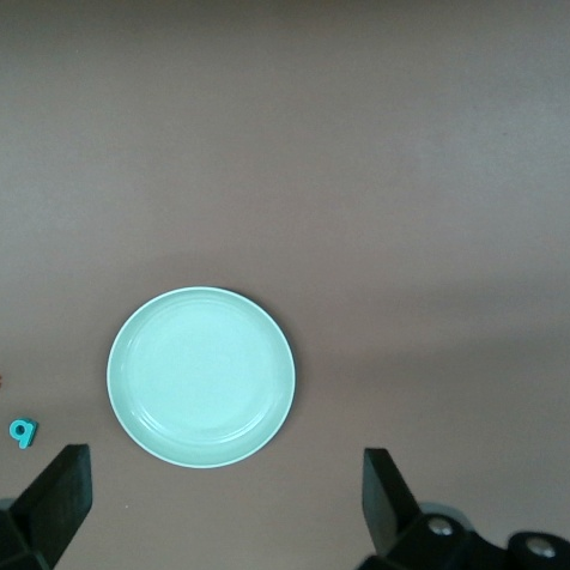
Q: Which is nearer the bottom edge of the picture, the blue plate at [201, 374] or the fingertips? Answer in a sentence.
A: The fingertips are nearer the bottom of the picture than the blue plate at [201, 374].
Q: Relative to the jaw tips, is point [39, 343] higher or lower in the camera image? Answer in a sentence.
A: In the camera image, point [39, 343] appears higher than the jaw tips.
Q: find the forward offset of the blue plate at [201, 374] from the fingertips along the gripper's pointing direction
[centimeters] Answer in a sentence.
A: Along where the gripper points, the separation between its tips and the blue plate at [201, 374] is 33.9 centimeters.
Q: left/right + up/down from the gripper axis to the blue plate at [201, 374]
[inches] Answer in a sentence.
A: In the gripper's frame, pointing the fingers straight at the blue plate at [201, 374] calls for a shift of 2.0 inches left and 2.9 inches down.
